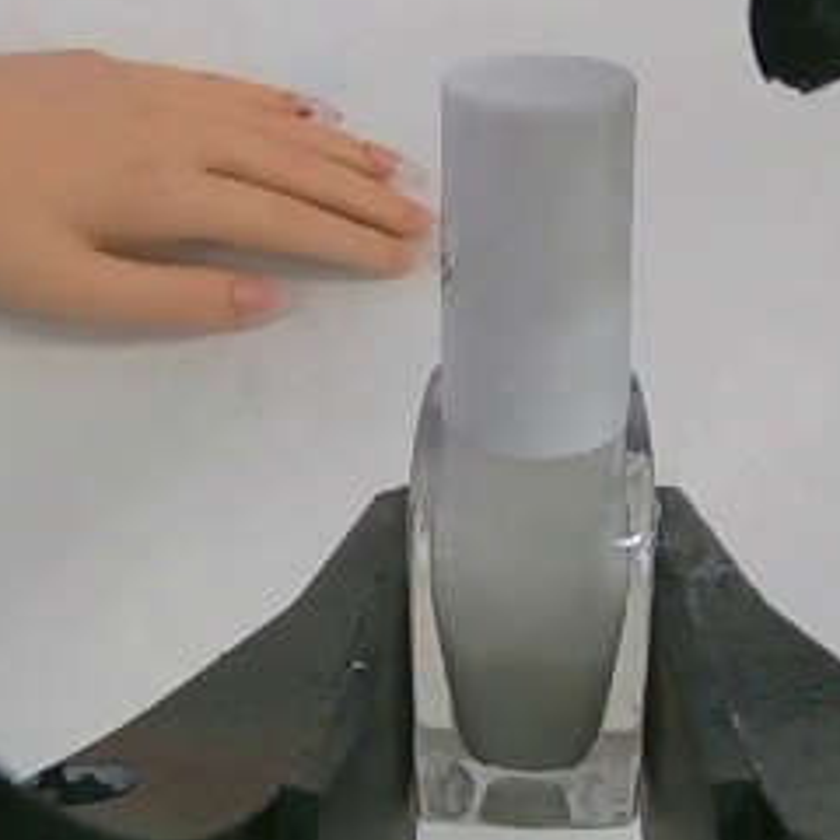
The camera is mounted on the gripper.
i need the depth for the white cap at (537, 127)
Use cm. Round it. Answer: 9 cm.
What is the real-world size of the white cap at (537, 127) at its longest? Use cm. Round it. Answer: 3 cm.
